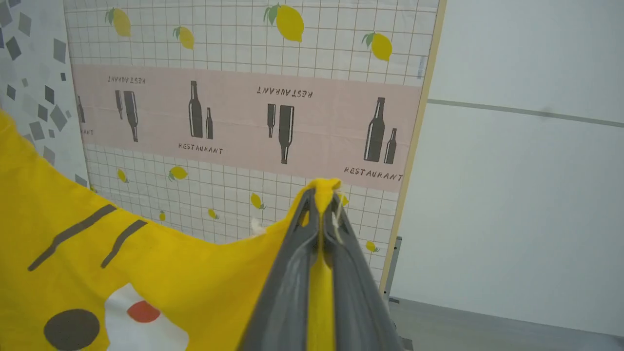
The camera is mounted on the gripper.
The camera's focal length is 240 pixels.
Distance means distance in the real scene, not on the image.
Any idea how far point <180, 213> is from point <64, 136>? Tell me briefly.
Estimated: 60.9 cm.
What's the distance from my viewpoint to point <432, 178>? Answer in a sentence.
I'd estimate 85.9 cm.
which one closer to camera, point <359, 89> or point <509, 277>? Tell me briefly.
Looks like point <359, 89>.
